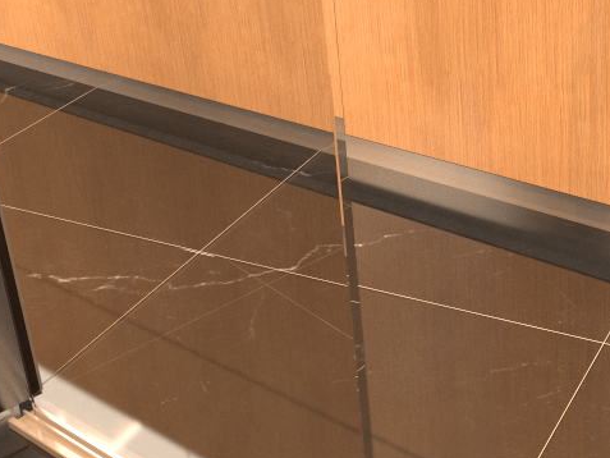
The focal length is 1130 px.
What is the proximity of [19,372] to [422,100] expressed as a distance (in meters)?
1.23

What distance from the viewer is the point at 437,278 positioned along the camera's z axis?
8.63ft

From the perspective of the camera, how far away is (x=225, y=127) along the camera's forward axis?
150 centimetres

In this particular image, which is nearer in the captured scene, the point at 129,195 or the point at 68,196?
the point at 129,195

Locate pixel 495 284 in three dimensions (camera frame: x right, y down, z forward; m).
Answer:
(0.43, 0.12, 2.59)

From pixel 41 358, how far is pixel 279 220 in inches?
33.2

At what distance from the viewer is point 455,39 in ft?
8.92

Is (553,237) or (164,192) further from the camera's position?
(553,237)

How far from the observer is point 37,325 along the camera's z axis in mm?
2113

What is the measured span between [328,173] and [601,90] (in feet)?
4.28

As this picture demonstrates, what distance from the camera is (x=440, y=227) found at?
2.83m

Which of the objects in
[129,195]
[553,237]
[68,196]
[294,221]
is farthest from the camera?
[553,237]

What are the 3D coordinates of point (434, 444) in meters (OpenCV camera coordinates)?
(0.24, 0.39, 2.14)

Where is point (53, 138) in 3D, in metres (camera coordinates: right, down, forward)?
(-0.40, -0.14, 1.80)

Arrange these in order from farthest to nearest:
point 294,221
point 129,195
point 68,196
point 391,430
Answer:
point 391,430 → point 68,196 → point 129,195 → point 294,221

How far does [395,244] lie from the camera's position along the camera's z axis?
9.11ft

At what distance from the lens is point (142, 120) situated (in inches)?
63.6

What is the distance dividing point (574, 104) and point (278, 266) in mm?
1264

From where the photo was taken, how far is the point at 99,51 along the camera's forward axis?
161 centimetres

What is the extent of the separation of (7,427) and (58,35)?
0.95 metres

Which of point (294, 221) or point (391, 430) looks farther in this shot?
point (391, 430)

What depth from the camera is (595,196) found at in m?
2.66

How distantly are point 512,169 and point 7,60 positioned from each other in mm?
1401
